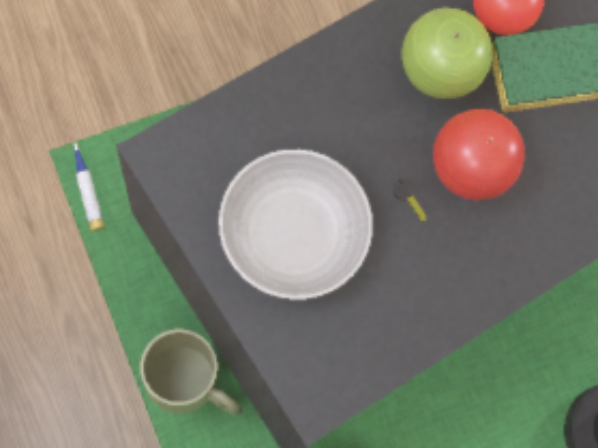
| closest to lens, the mug located at (x=183, y=374) or the bowl located at (x=294, y=224) | the bowl |
| nearer item, the point at (x=406, y=301) vs the point at (x=153, y=361) | the point at (x=406, y=301) |
| the sponge located at (x=549, y=67) depth estimate | 1018 millimeters |
| the point at (x=446, y=52) z distance from camera | 964 millimeters |
| the point at (x=539, y=279) depth (from camera) | 995 millimeters |
| the point at (x=596, y=389) z distance from camera | 1181 millimeters |
